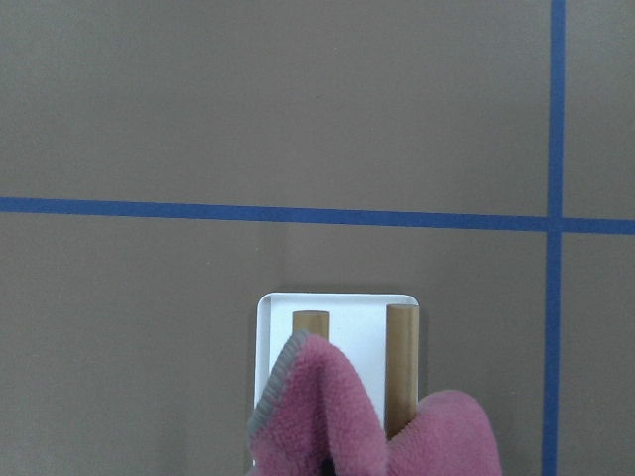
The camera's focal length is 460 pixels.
Operator: Straight-line distance, the spot at x=533, y=255 to the spot at x=474, y=136? [meters] Use a full sentence.
Robot: The spot at x=533, y=255 and the spot at x=474, y=136 sit about 0.091 m from each other.
Operator: Quick one: depth of the spot at x=603, y=196? [meters] Use a full sentence.
Robot: Relative to the camera, the spot at x=603, y=196 sits at a depth of 0.315 m.
Operator: What is the distance between the camera and the spot at x=419, y=75? [meters] Use a full sentence.
Robot: Measured from the camera, the spot at x=419, y=75 is 0.320 m away.
Operator: How far does the spot at x=615, y=234 lie from the point of view of this shot? [meters] Use a full sentence.
Robot: From where the picture was taken, the spot at x=615, y=234 is about 0.314 m away.
Operator: Say whether the spot at x=599, y=403 is located less than 0.2 m from the camera that shot this.
Robot: No.
Operator: What is the Euclidean distance between the spot at x=599, y=403 and the spot at x=67, y=141? [meters] Use a full sentence.
Robot: Between the spot at x=599, y=403 and the spot at x=67, y=141, the distance is 0.404 m.
Operator: Quick check: how far is the spot at x=603, y=196 from the spot at x=419, y=75? [meters] Use a full sentence.
Robot: Taking depth into account, the spot at x=603, y=196 and the spot at x=419, y=75 are 0.151 m apart.
Operator: Is the spot at x=67, y=141 nearer than 0.79 m to the camera or not?
Robot: Yes.
